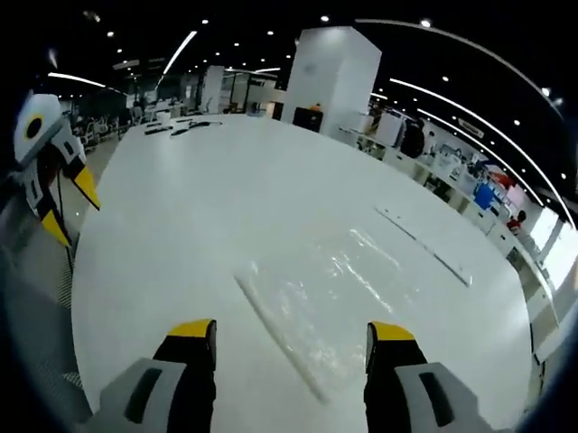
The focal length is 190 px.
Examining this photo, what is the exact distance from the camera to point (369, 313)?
20.7 cm

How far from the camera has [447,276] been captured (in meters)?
0.293

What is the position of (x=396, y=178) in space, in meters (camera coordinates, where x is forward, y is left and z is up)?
(0.783, -0.513, 0.264)

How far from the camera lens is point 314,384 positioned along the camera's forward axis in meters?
0.133

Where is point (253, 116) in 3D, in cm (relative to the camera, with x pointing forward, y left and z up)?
(142.3, 31.4, 101.6)

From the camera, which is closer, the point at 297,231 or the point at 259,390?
the point at 259,390

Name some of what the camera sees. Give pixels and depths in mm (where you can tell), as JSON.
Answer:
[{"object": "white table", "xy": [199, 198], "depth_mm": 317}, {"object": "white pillar", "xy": [332, 77], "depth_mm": 1884}, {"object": "clear plastic zip bag", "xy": [325, 293]}]

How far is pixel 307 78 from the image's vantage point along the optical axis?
2.129 metres

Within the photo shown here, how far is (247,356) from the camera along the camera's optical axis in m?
0.145

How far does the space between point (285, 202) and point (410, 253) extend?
26.9cm

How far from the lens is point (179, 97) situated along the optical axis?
4051 millimetres

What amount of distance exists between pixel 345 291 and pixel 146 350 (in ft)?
0.774

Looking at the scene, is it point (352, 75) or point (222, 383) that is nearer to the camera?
point (222, 383)

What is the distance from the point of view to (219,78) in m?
4.280

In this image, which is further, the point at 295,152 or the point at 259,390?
the point at 295,152

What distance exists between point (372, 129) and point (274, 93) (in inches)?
192.51

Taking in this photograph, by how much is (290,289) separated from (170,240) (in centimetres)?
17.5

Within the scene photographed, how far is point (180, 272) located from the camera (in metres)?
0.196
